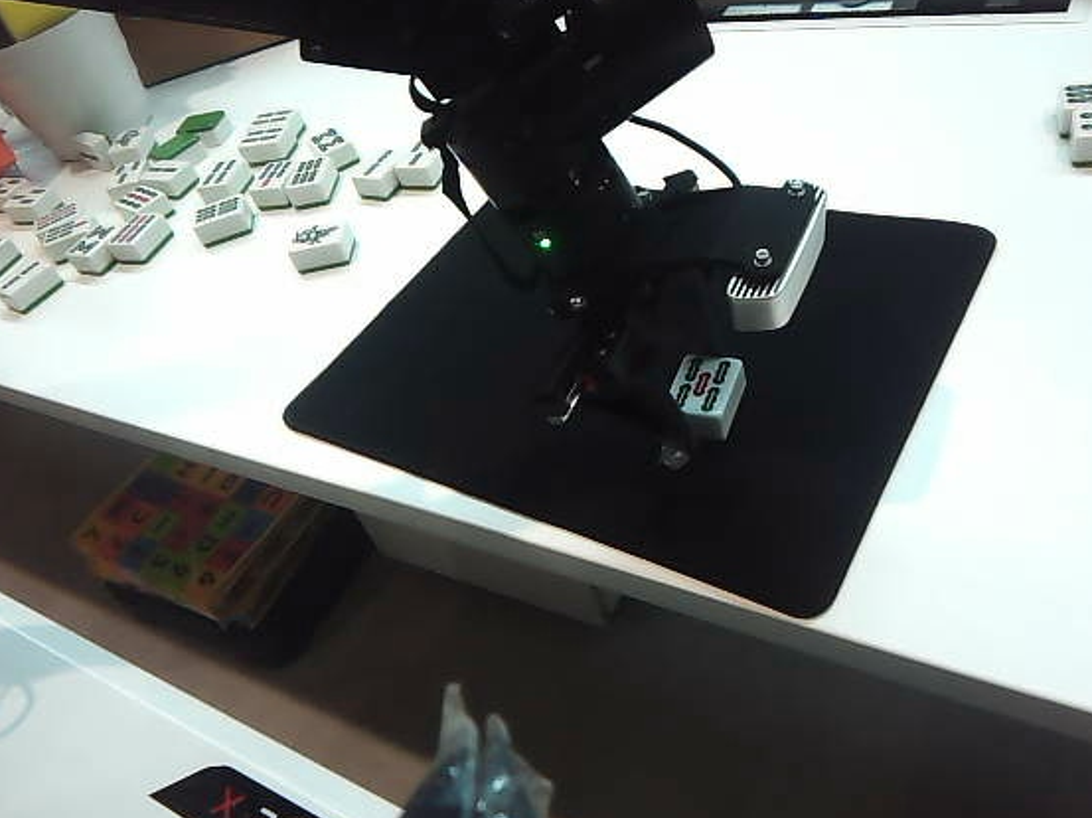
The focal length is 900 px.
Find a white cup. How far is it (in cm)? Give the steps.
Position in the image: (66, 66)
Edge pixels: (17, 114), (130, 57)
Size in pixels = √((130 - 17)² + (114 - 57)²) = 127 px
Actual size ≈ 12.8 cm
Depth = focal length · actual size / size in pixels = 900 · 12.8 / 127 = 90.7 cm
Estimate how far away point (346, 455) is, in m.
0.545
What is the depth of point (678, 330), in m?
0.422
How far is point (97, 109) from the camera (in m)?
0.945
